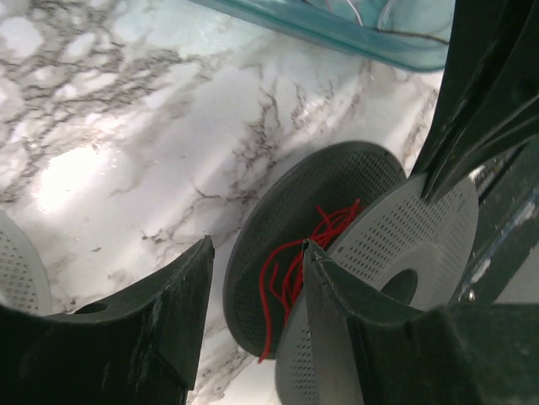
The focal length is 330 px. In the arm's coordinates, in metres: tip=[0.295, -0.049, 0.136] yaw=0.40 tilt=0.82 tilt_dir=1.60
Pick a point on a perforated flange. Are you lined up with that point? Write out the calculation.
Perforated flange: at (407, 245)
Going straight down, the gripper lands at: (207, 212)
Gap right in the picture ~ 0.101 m
Gap up in the picture ~ -0.012 m
Picture right, in the arm's axes = (cos(yaw), sin(yaw)) = (cos(0.40), sin(0.40)) = (0.921, 0.389)
Picture up, in the arm's axes = (-sin(yaw), cos(yaw)) = (-0.389, 0.921)
Move = gap right * picture right + gap up * picture up = 0.101 * (0.921, 0.389) + (-0.012) * (-0.389, 0.921) = (0.098, 0.028) m
New position = tip + move = (0.295, -0.049) + (0.098, 0.028) = (0.393, -0.021) m
Distance to move = sqrt(0.098**2 + 0.028**2) = 0.102 m
Lined up (within 0.02 m)? 0.102 >= 0.02, so no
